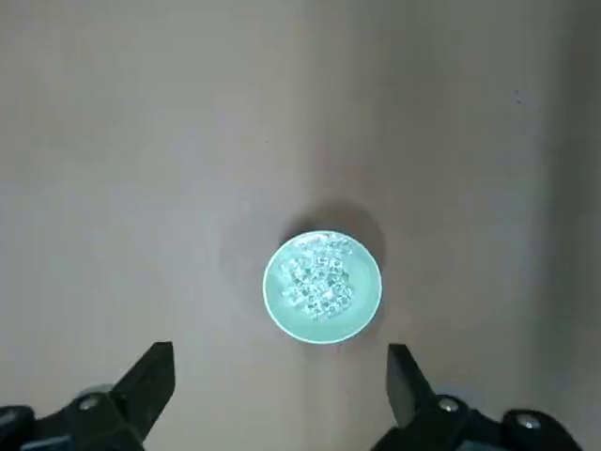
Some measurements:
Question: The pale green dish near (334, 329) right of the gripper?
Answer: yes

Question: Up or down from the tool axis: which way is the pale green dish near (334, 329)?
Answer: down

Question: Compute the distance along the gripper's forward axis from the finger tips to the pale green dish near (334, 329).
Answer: 27.0 cm

